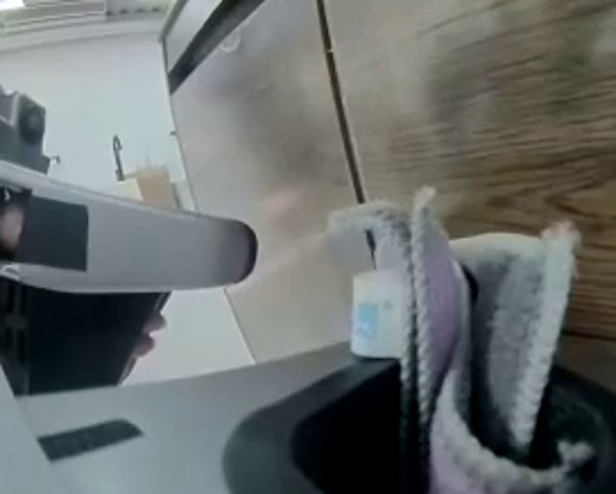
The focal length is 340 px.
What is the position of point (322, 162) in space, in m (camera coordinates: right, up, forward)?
(0.007, 0.050, 0.208)

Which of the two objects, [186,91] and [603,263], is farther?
[186,91]

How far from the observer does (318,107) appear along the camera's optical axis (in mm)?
193

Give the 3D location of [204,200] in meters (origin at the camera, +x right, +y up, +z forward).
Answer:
(-0.134, 0.056, 0.467)

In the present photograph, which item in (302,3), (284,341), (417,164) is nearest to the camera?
(417,164)

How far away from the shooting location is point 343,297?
0.253 meters

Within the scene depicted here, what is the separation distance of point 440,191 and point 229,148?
0.243 metres

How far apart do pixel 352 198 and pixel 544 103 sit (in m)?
0.125

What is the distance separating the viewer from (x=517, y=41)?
8.3 cm

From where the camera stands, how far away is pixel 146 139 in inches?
183.82

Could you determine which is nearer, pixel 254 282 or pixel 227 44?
pixel 227 44

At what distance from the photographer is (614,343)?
3.78 inches

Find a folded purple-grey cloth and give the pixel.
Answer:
[472,343]

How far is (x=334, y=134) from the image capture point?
0.622 ft

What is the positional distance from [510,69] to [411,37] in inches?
1.92

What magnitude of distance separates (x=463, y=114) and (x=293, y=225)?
0.177 metres

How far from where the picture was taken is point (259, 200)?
1.019 feet

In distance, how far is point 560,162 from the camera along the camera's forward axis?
0.288 feet
